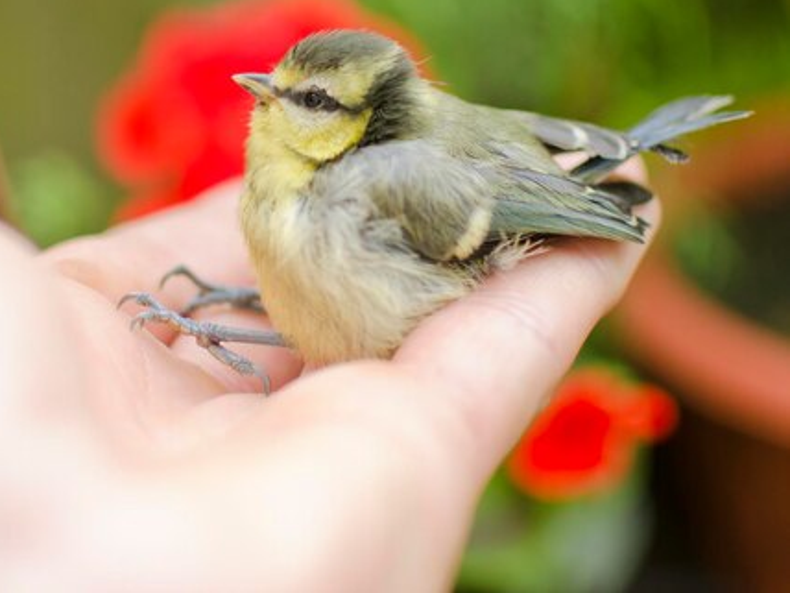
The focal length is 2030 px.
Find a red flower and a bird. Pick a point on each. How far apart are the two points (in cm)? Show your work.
Red flower: pixel (200, 95), depth ≈ 38.9 cm
Bird: pixel (403, 196), depth ≈ 32.4 cm
Difference in the image plane ≈ 3.7 cm
Depth difference = 38.9 - 32.4 = 6.5 cm
Total distance = sqrt(difference in the image plane^2 + depth difference^2) = sqrt(3.7^2 + 6.5^2) = 7.5 cm
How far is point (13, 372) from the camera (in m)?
0.26
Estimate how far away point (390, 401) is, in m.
0.28
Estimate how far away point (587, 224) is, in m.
0.33
